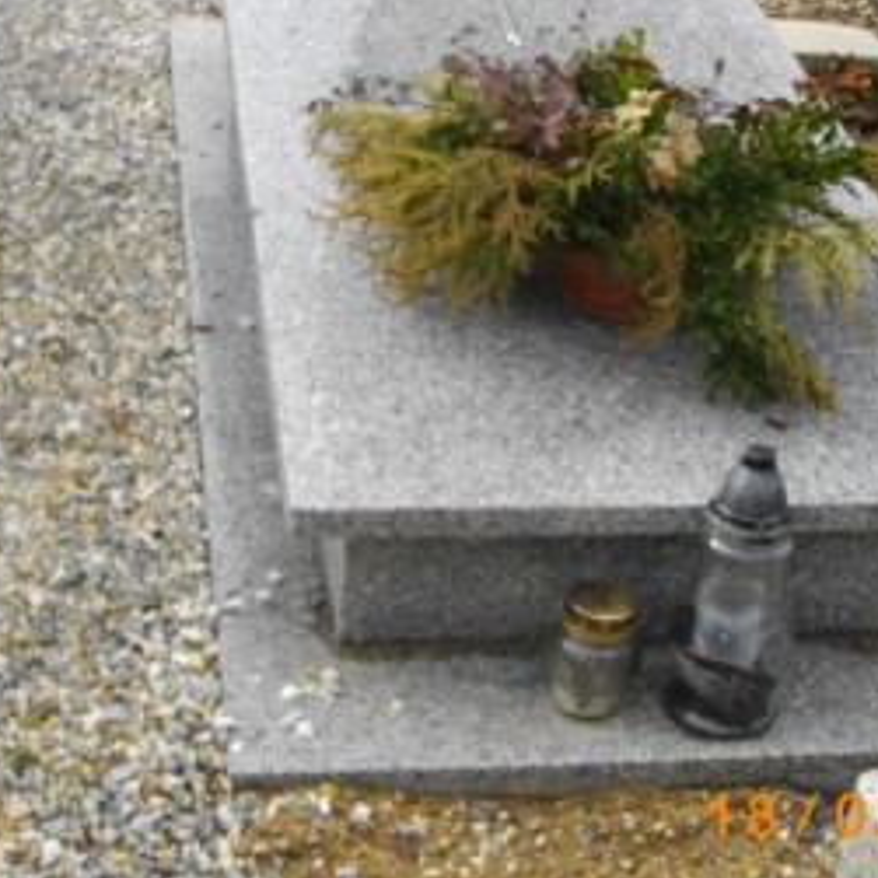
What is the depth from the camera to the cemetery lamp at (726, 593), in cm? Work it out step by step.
Edge pixels: (761, 442), (715, 741)
Physical span parallel to the image plane: about 29.7 cm
Apparent span = sqrt((761 - 715)^2 + (741 - 442)^2) = 303 px
Focal length: about 2070 px
Depth = focal length * physical span / apparent span = 2070 * 29.7 / 303 = 202.9 cm
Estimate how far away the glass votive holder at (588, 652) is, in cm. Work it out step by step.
Edge pixels: (609, 583), (580, 721)
Physical span parallel to the image plane: about 14.0 cm
Apparent span = sqrt((609 - 580)^2 + (721 - 583)^2) = 141 px
Depth = focal length * physical span / apparent span = 2070 * 14.0 / 141 = 205.5 cm
